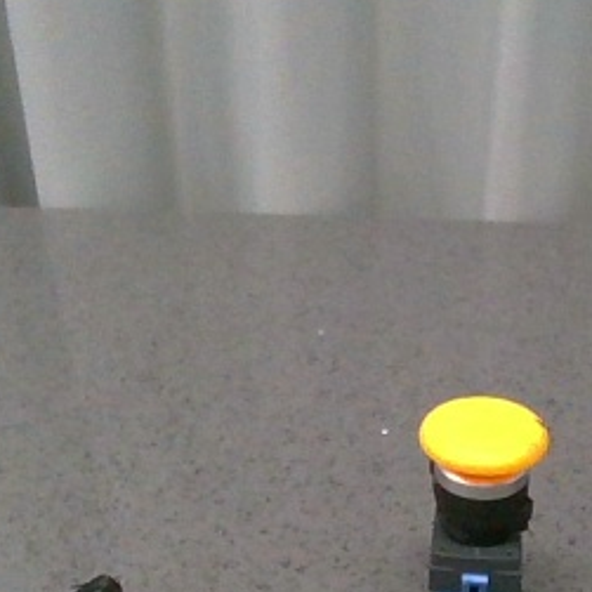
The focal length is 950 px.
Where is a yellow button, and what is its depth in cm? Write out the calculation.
Location: (477, 437)
Edge pixels: (421, 438), (548, 438)
Apparent span = 548 - 421 = 127 px
True span ≈ 3.8 cm
Depth = focal length × true span / apparent span = 950 × 3.8 / 127 = 28.4 cm
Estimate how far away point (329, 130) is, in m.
0.657
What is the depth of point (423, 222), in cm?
67.3
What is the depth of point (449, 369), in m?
0.476
